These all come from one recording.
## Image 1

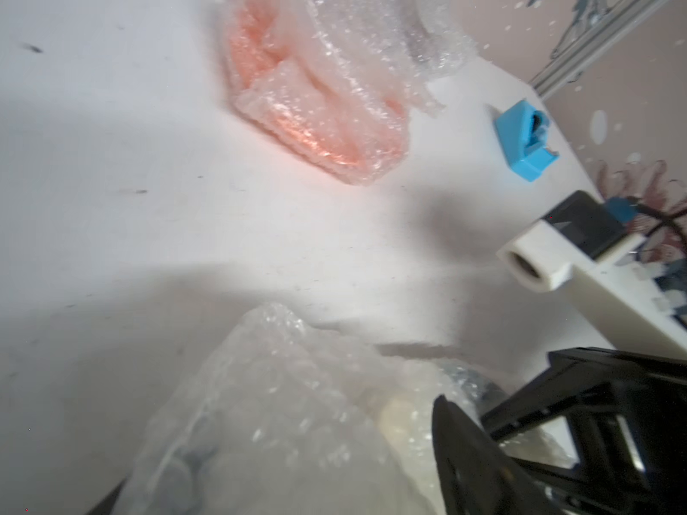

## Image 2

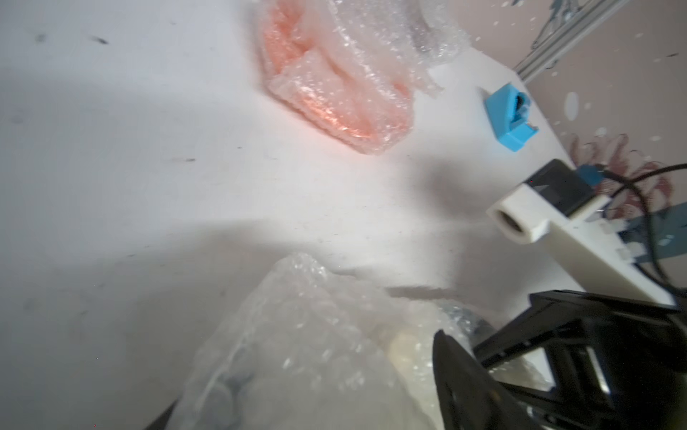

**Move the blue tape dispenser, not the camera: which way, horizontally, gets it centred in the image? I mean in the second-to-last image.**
left

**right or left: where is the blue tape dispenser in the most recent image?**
right

